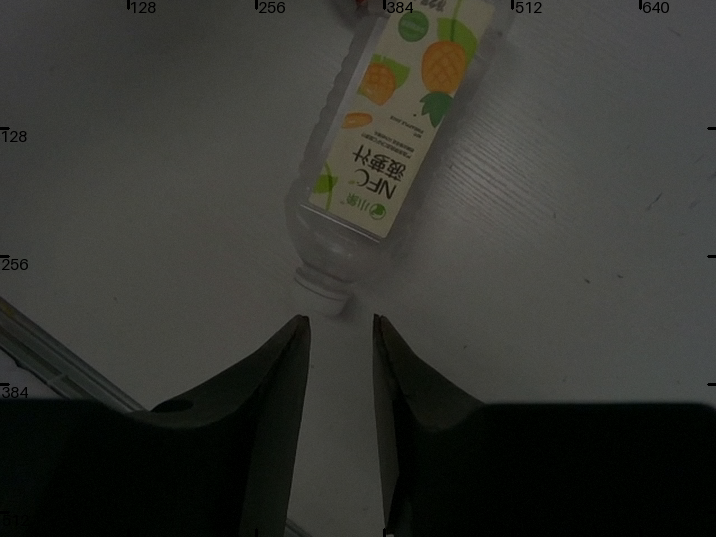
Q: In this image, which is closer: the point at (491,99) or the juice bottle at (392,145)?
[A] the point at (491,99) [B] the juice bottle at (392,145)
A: B
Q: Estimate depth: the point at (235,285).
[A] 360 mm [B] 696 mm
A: A
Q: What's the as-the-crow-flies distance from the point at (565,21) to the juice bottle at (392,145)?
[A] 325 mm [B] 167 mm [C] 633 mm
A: B
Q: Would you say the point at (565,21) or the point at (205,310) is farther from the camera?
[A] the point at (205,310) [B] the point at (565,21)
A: A
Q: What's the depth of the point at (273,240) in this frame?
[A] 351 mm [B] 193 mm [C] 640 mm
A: A
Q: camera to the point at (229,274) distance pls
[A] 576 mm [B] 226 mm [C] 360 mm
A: C
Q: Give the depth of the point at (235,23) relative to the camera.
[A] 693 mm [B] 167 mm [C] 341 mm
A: C
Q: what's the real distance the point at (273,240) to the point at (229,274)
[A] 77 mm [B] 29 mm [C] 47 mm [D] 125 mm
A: C
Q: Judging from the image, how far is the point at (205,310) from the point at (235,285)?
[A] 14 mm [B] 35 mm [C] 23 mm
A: B
